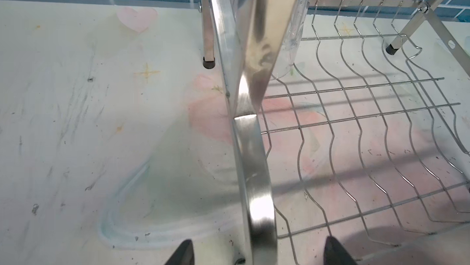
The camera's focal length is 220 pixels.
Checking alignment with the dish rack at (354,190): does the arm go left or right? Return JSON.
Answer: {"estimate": "right"}
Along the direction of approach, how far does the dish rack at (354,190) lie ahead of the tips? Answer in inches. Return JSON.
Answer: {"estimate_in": 5.1}
